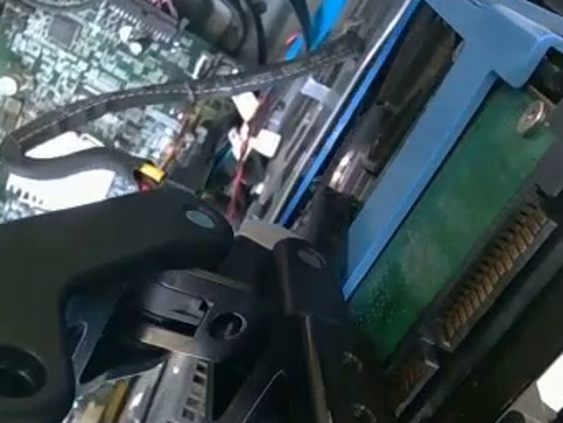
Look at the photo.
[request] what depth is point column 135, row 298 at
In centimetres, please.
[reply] 10.1
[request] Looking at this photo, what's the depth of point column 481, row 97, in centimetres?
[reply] 11.3
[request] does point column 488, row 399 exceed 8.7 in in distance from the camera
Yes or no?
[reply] no
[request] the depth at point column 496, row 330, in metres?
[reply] 0.095
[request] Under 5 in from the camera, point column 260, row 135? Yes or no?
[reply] no
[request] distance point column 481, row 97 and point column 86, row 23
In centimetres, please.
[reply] 24.6
